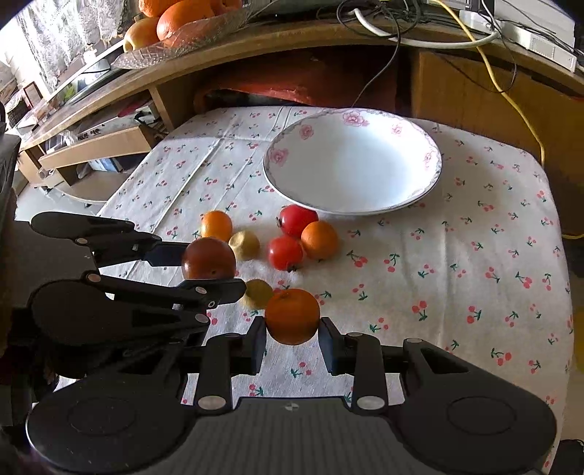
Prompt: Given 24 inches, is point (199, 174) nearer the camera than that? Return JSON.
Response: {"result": true}

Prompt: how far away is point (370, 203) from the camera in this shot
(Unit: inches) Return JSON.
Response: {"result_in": 9.6}

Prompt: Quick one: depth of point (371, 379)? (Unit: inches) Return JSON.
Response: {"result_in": 2.6}

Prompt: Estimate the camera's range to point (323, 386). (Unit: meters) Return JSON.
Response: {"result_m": 0.171}

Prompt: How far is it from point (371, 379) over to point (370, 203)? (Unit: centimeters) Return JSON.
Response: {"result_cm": 20.2}

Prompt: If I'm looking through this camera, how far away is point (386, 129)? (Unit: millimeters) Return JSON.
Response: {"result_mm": 287}

